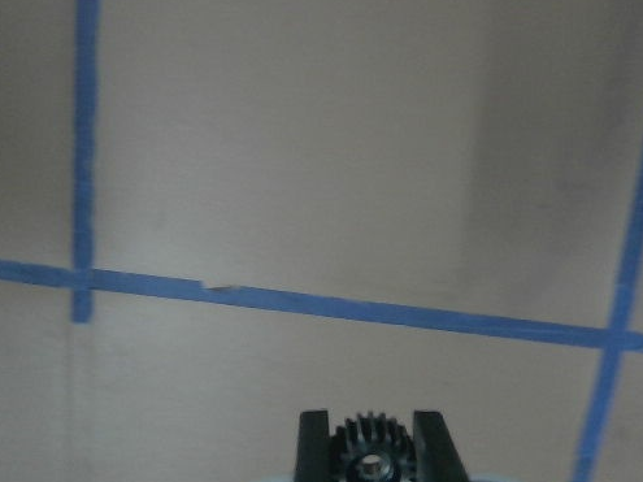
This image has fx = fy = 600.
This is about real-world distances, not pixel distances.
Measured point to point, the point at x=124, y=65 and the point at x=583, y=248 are 8.5in apart.
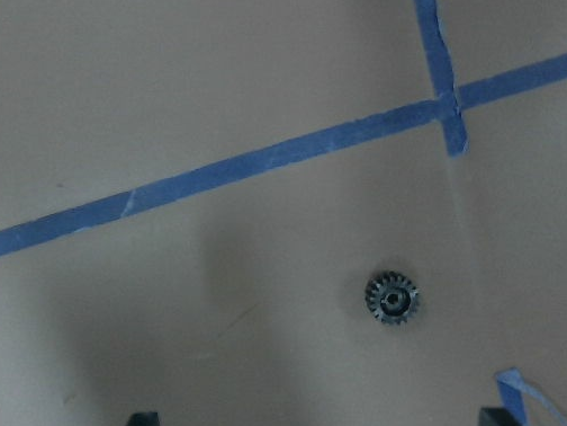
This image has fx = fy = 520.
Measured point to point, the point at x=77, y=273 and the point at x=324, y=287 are 4.2in apart.
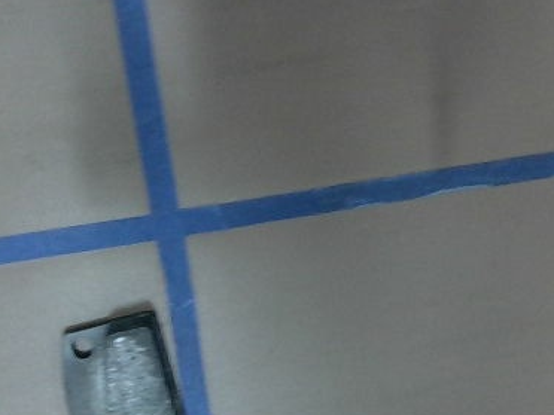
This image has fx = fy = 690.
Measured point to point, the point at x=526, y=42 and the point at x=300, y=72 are 3.2in apart.
